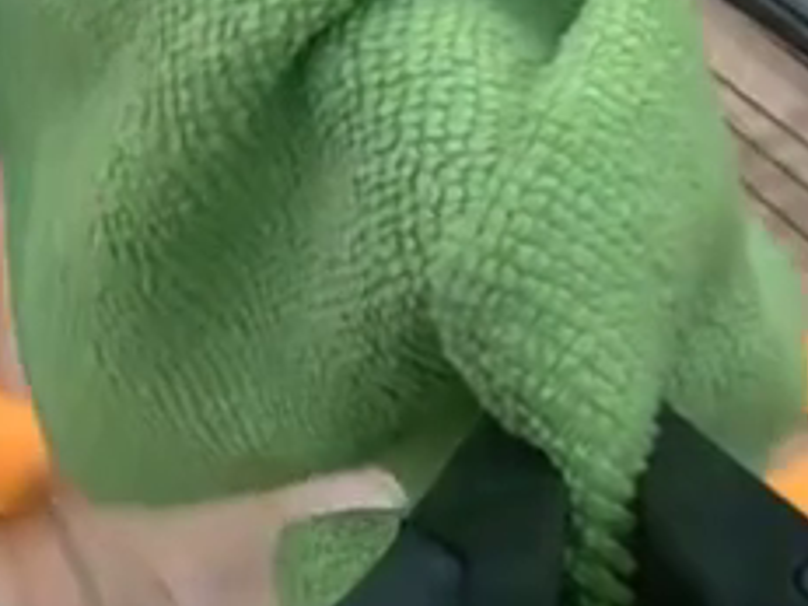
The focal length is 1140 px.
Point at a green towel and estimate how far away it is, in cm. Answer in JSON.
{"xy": [320, 54], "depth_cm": 10.4}
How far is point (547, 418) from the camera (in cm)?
9.2
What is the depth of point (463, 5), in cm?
10.4
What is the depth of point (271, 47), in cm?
10.2
